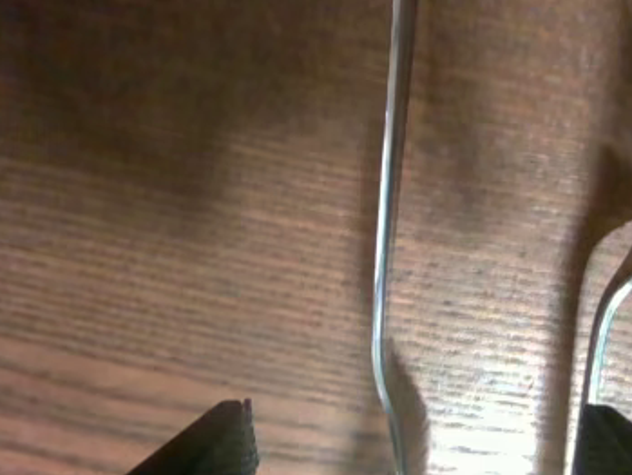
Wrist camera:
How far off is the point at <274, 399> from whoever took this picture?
13.7 centimetres
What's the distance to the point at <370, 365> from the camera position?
13.2 centimetres
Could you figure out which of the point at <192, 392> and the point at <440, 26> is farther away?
the point at <192, 392>
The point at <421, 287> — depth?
12.6 centimetres
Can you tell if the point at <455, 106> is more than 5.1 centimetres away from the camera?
yes
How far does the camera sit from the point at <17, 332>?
13.8 centimetres
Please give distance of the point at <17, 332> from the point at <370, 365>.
7.6 centimetres
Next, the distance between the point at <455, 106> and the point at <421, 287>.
3.9 centimetres
